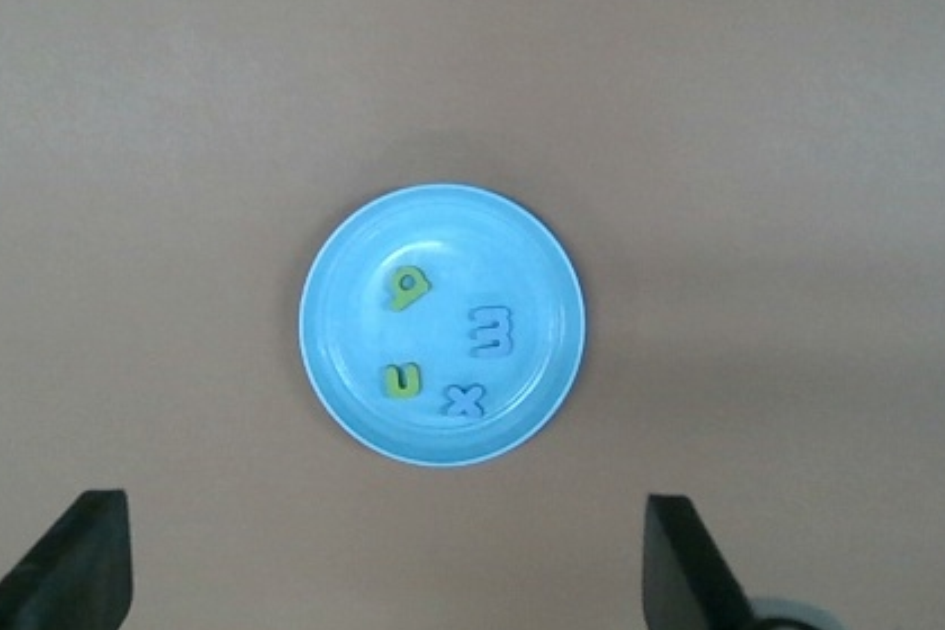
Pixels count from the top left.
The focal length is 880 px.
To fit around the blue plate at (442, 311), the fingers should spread 19.9 cm.
